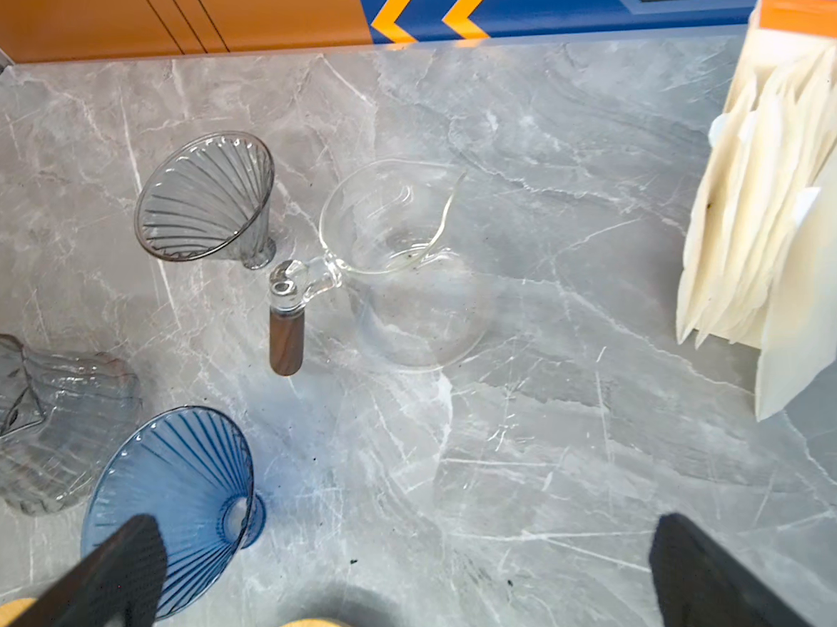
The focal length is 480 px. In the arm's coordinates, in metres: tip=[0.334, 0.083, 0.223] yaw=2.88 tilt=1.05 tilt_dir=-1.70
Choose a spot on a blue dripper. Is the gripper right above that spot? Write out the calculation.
Blue dripper: pixel (173, 501)
Going straight down, the gripper lands at: (495, 570)
Offset right in the image ~ -0.186 m
Offset up in the image ~ 0.034 m
Image right, in the arm's axes = (cos(yaw), sin(yaw)) = (cos(2.88), sin(2.88)) = (-0.966, 0.259)
Image up, in the arm's axes = (-sin(yaw), cos(yaw)) = (-0.259, -0.966)
Move = offset right * image right + offset up * image up = -0.186 * (-0.966, 0.259) + 0.034 * (-0.259, -0.966) = (0.171, -0.081) m
Target = tip + move = (0.334, 0.083) + (0.171, -0.081) = (0.505, 0.002) m
Length of the move = sqrt(0.171**2 + (-0.081)**2) = 0.189 m
Lined up (within 0.02 m)? 0.189 >= 0.02, so no
